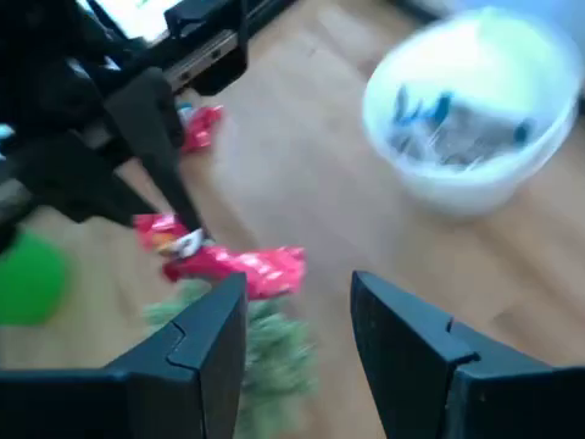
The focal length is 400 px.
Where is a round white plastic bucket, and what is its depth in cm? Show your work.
Pixel: (488, 55)
Edges: (411, 38), (540, 167)
Size in pixels = √((540 − 411)² + (167 − 38)²) = 182 px
Real size ≈ 14.9 cm
Distance = focal length × real size / size in pixels = 400 × 14.9 / 182 = 32.7 cm
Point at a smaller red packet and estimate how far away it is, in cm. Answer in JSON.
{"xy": [277, 285], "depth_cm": 14.0}
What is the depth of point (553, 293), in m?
0.32
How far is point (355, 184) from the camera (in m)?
0.43
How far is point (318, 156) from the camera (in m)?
0.47
